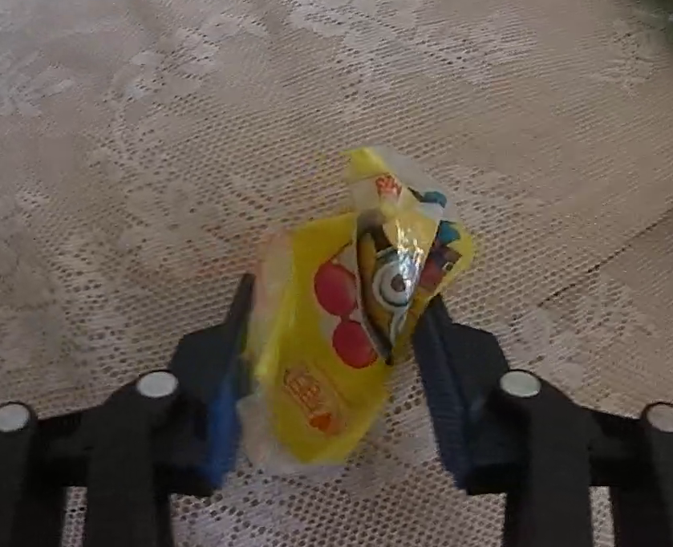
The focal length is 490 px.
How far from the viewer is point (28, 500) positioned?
57mm

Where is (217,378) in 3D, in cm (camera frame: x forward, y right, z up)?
(8.5, -2.1, -1.9)

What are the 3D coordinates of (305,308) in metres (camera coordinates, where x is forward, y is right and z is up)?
(0.100, -0.006, -0.007)

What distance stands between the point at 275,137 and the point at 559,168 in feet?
0.306

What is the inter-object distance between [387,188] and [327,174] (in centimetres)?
4.8

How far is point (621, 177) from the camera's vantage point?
5.84 inches

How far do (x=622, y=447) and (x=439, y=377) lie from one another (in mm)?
37

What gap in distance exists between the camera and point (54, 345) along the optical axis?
12.8 centimetres

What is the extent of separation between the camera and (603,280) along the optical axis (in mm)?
139

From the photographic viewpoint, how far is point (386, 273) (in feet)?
0.325

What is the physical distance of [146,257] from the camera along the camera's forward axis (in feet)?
0.448

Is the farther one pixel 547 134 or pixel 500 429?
pixel 547 134

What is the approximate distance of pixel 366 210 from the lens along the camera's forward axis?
10.0 centimetres

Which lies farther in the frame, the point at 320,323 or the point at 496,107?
the point at 496,107

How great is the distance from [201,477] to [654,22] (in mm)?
241

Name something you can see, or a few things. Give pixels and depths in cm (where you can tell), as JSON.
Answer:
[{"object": "lace tablecloth", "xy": [225, 40]}, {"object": "yellow snack wrapper", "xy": [345, 337], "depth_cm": 10.1}]

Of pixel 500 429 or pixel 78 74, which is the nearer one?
pixel 500 429

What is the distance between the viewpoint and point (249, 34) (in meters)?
0.161
